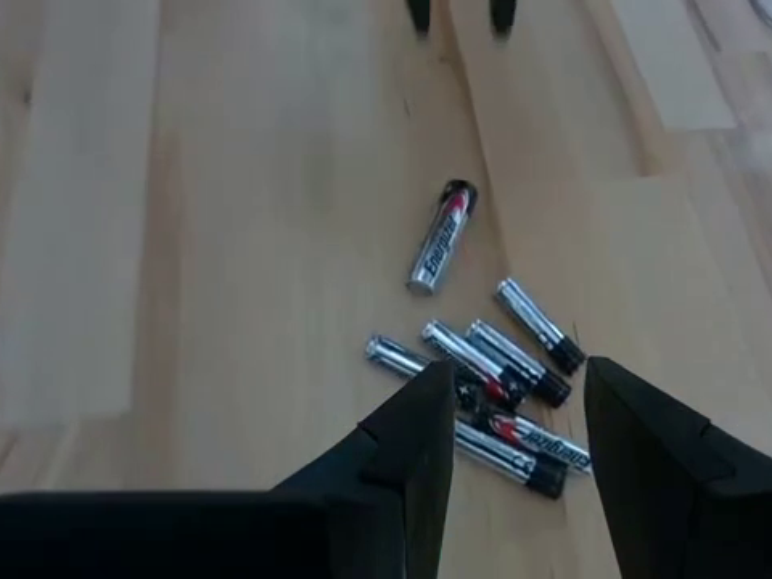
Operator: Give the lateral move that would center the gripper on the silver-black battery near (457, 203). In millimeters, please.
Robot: left by 12 mm
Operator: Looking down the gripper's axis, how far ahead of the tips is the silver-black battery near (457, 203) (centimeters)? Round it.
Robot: around 11 cm
